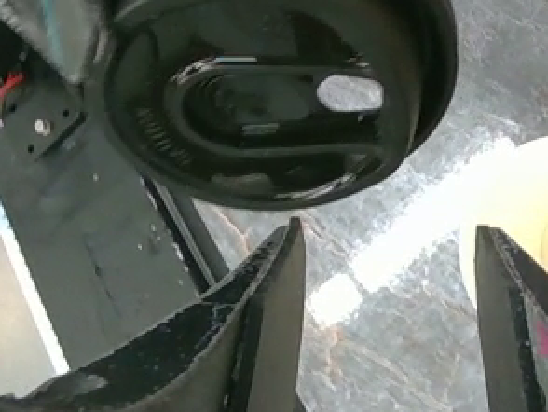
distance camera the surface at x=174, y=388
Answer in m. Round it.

0.08 m

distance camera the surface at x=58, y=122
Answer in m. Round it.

0.55 m

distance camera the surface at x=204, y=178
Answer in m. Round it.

0.17 m

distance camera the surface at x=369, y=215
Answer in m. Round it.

0.42 m

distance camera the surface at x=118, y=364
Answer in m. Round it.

0.09 m

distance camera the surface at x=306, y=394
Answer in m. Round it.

0.43 m

